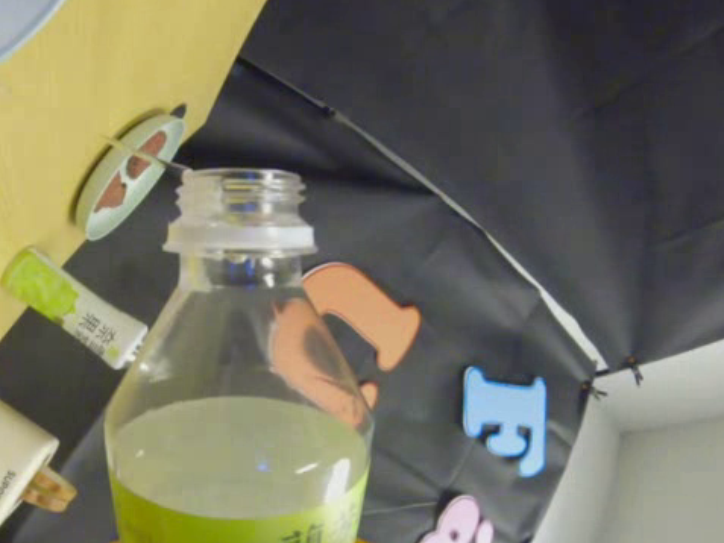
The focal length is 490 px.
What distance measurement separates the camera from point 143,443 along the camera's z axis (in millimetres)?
85

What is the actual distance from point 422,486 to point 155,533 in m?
0.929

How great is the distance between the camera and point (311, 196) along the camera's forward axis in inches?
37.14

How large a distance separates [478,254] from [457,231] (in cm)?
8.4

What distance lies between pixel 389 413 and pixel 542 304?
0.630 m

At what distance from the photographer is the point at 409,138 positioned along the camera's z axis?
1063 mm

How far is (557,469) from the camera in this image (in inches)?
44.79

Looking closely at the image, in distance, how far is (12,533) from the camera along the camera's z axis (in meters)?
0.465

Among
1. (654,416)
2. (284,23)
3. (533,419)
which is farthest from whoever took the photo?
(654,416)

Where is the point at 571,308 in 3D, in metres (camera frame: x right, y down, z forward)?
(0.599, 0.094, 1.292)

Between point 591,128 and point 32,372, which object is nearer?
point 32,372

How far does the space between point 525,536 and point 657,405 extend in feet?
2.592

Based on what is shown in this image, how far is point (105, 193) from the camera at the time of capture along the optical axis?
69.6 cm

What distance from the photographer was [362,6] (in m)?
0.856

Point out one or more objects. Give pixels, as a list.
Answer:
- small green-capped bottle (72, 304)
- clear plastic bottle (239, 458)

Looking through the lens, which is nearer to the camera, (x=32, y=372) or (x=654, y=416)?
(x=32, y=372)

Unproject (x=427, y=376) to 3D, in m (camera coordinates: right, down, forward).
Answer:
(0.139, 0.240, 0.977)

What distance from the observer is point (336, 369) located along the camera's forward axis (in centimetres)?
10.4
